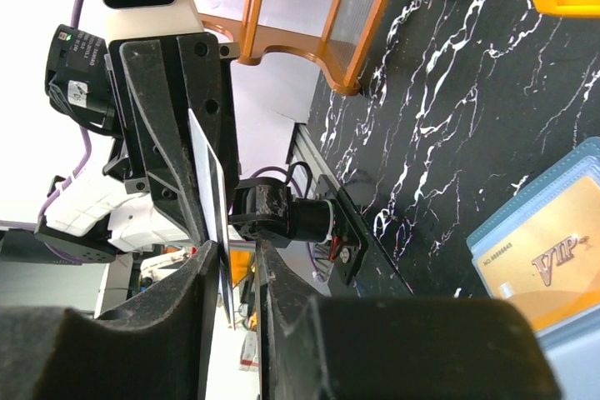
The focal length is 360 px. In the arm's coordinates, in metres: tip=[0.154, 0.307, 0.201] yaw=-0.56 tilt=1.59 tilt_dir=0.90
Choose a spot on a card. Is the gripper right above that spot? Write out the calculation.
Card: pixel (541, 268)
Where the gripper would land: (586, 288)
Error right in the picture ≈ -0.012 m
Error up in the picture ≈ 0.019 m
Picture right, in the arm's axes = (cos(yaw), sin(yaw)) = (cos(-0.56), sin(-0.56)) = (0.847, -0.531)
Picture up, in the arm's axes = (-sin(yaw), cos(yaw)) = (0.531, 0.847)
Move = error right × picture right + error up × picture up = -0.012 × (0.847, -0.531) + 0.019 × (0.531, 0.847) = (0.000, 0.022) m
New position = tip + move = (0.154, 0.307) + (0.000, 0.022) = (0.154, 0.329) m
Length of the move = √(0.000² + 0.022²) = 0.022 m
Lined up (within 0.02 m)? 0.022 ≥ 0.02, so no
